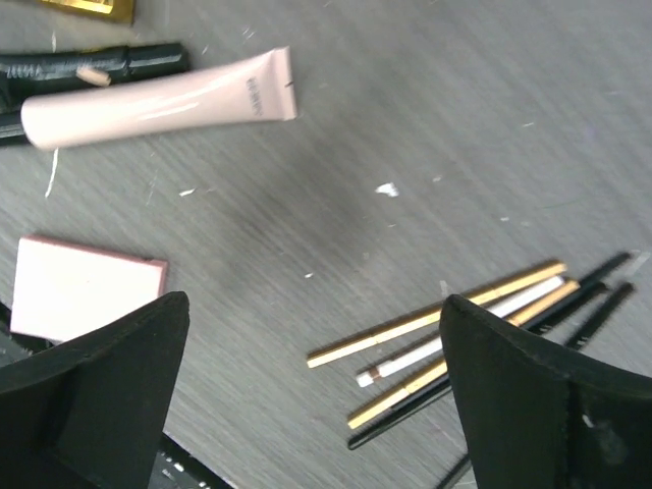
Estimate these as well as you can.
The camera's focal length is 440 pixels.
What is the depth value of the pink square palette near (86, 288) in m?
0.227

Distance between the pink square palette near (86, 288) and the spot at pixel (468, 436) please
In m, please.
0.197

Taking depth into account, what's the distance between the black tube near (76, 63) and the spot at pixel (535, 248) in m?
0.251

